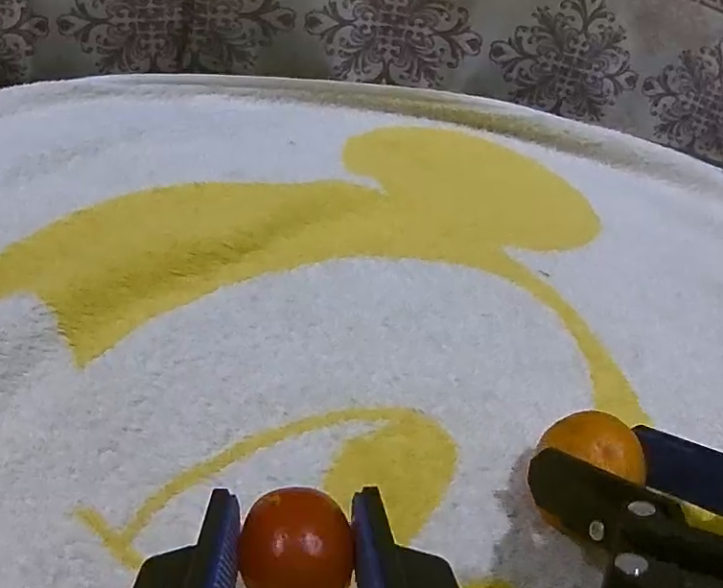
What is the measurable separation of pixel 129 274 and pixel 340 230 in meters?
0.10

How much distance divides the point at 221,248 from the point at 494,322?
119 mm

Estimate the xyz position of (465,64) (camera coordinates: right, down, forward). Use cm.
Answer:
(8.9, -19.1, 46.1)

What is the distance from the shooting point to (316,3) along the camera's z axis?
0.41m

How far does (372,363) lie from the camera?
216mm

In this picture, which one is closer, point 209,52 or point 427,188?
point 427,188

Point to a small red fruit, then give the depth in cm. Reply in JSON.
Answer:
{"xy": [296, 550], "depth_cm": 10.1}

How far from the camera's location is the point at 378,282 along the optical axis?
0.25 metres

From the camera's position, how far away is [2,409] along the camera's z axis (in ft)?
0.55

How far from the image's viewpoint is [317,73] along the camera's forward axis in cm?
44.8

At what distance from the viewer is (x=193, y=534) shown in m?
0.15

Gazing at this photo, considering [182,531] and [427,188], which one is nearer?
[182,531]

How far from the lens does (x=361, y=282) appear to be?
0.813 ft

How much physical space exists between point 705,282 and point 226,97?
0.32 m

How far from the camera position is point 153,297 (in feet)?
0.71

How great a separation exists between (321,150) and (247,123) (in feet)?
0.17

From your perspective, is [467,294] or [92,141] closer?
[467,294]

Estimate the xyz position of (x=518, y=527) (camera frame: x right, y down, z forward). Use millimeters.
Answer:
(52, 73, 174)
